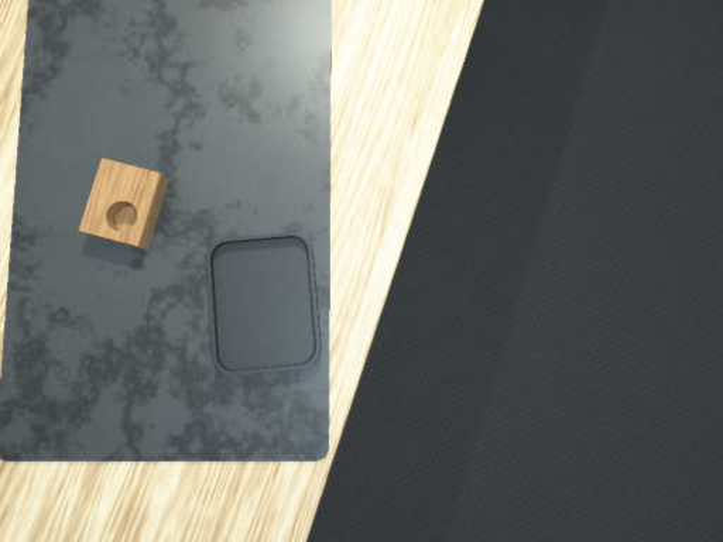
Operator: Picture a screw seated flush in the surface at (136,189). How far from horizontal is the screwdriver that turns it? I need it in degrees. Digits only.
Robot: 90
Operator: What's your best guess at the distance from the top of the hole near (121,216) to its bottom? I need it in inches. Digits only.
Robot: 0.9
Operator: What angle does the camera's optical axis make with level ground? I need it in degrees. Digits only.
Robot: 83
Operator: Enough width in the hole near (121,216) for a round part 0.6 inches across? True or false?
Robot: True.
